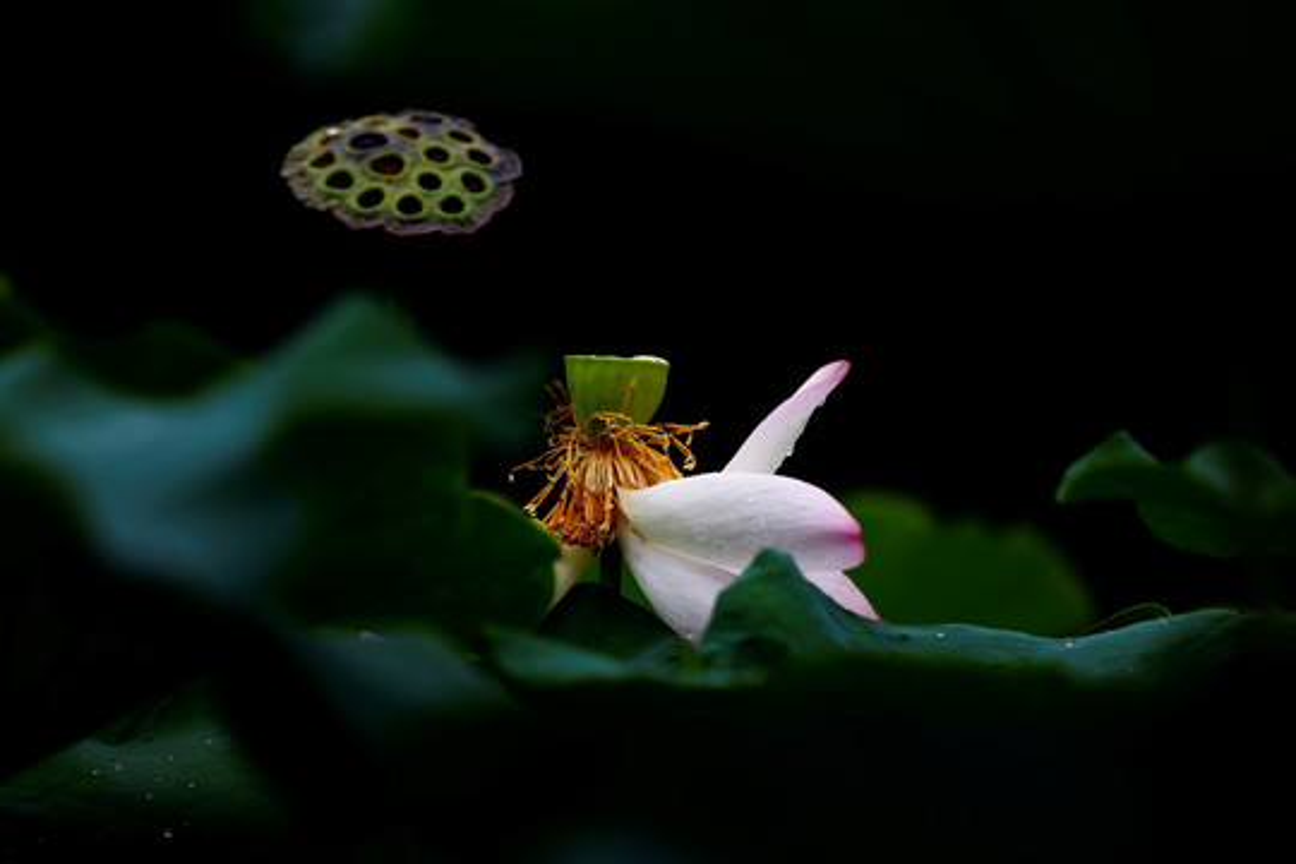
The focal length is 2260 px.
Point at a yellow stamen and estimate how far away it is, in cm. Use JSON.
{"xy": [601, 469], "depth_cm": 93.9}
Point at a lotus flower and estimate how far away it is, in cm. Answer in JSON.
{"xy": [699, 510], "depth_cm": 85.3}
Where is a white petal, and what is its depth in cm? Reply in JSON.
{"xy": [745, 522], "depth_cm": 83.5}
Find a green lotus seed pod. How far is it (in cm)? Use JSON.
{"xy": [404, 174], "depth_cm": 84.5}
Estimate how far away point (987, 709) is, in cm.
67.3
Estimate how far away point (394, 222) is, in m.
0.827
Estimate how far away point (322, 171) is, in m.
0.847
